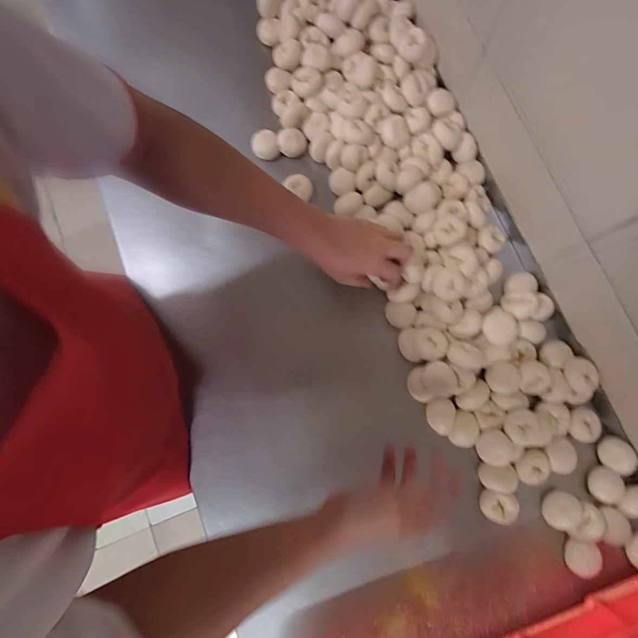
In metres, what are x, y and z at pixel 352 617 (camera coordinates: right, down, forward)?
(0.048, 0.426, 0.517)

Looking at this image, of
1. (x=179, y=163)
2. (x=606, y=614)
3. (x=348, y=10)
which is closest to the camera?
(x=179, y=163)

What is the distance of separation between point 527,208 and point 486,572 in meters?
0.597

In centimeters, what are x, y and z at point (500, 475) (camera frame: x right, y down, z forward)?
(25.2, 21.8, 50.3)

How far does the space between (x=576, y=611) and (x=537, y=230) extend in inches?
23.40

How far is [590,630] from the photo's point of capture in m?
0.456

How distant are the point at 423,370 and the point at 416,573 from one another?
286 millimetres

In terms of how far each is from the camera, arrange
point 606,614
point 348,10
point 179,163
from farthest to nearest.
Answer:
1. point 348,10
2. point 606,614
3. point 179,163

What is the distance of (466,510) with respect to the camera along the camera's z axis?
52.5 centimetres

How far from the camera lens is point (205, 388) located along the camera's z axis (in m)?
0.580

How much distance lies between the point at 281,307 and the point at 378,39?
0.489m

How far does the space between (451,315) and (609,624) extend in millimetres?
432

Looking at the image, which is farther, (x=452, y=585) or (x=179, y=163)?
(x=452, y=585)

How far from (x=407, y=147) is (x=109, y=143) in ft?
1.509

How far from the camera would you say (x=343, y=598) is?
0.526 metres

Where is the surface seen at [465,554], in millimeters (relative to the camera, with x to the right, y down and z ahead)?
(207, 334, 512)

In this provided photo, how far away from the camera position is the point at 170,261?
0.610m

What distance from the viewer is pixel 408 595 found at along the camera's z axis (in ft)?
1.679

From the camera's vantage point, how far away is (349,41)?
0.627 metres

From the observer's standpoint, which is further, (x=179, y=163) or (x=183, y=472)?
(x=183, y=472)

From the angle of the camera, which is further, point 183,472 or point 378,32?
point 378,32

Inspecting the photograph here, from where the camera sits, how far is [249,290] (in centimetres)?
61.4

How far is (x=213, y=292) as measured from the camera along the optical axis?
611 mm
